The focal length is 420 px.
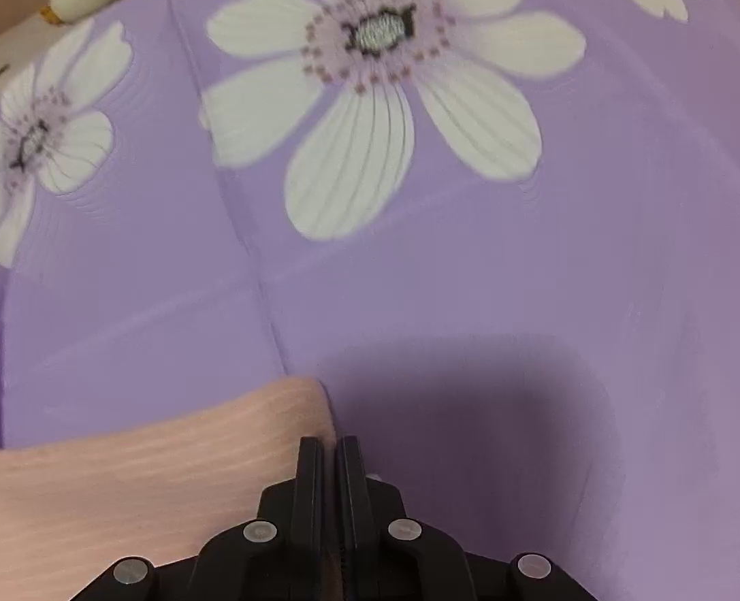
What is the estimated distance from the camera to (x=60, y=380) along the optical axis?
0.511 ft

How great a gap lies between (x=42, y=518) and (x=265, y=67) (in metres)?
0.26

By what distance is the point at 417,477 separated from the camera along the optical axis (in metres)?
0.12

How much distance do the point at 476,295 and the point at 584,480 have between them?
71 millimetres

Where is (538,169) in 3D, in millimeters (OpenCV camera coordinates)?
(71, -56, 161)

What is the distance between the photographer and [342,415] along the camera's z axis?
0.13 meters

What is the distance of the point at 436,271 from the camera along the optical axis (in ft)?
0.49

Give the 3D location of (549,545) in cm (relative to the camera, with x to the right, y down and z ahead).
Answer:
(5.4, 6.9, 9.9)

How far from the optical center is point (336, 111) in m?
0.20

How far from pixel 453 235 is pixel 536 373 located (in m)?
0.06

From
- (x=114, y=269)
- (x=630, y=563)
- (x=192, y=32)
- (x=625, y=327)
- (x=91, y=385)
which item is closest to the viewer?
(x=630, y=563)

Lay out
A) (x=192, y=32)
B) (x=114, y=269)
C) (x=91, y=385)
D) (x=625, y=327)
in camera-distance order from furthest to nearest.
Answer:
(x=192, y=32), (x=114, y=269), (x=91, y=385), (x=625, y=327)

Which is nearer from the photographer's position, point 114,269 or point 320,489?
point 320,489

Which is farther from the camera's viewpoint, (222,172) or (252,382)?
(222,172)

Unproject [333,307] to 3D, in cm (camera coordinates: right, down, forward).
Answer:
(-1.3, 0.3, 15.2)

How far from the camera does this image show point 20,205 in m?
0.23

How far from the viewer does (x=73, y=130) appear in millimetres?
242

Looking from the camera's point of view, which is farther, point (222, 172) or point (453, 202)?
point (222, 172)

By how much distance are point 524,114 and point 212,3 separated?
24.0cm

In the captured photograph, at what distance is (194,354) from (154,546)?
0.07 metres

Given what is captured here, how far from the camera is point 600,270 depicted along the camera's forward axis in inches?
5.42

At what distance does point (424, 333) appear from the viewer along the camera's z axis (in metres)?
0.14

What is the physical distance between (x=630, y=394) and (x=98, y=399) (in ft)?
0.67
